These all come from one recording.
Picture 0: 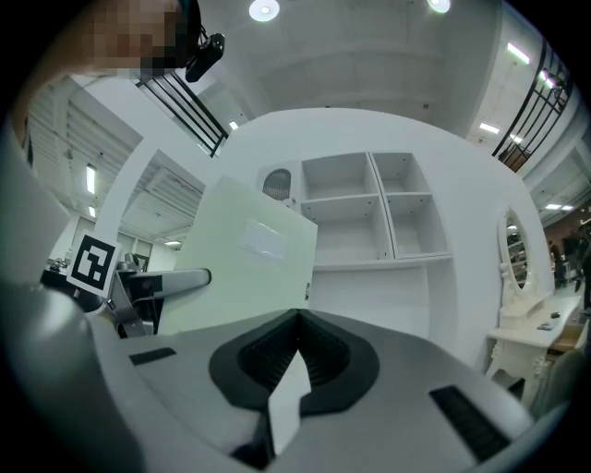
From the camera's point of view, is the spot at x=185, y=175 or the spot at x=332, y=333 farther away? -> The farther one is the spot at x=185, y=175.
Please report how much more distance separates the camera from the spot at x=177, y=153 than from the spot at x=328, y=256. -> It's 37.5 cm farther away.
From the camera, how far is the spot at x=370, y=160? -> The spot at x=370, y=160 sits about 66.8 cm away.
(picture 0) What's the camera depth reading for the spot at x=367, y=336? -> It's 6.1 cm away.
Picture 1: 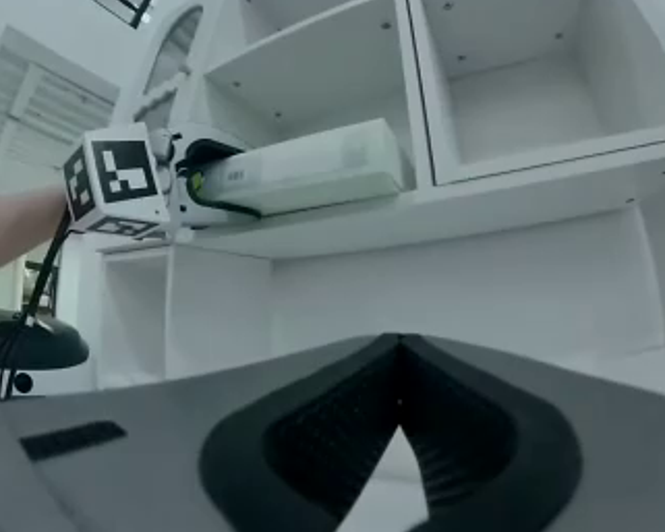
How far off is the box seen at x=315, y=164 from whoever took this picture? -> Roughly 29.7 cm from the viewpoint.
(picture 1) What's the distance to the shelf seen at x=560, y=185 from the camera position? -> Close to 23.6 cm.
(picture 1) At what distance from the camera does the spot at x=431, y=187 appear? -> Roughly 28.1 cm.
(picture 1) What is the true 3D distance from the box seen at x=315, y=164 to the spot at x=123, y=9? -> roughly 256.5 cm
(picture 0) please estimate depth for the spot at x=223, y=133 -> Looks like 198.3 cm.
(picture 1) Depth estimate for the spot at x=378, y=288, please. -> Estimated at 55.6 cm.
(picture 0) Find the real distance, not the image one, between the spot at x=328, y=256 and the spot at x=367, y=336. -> About 76.1 cm apart.
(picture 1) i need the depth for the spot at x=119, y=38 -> It's about 149.2 cm away.
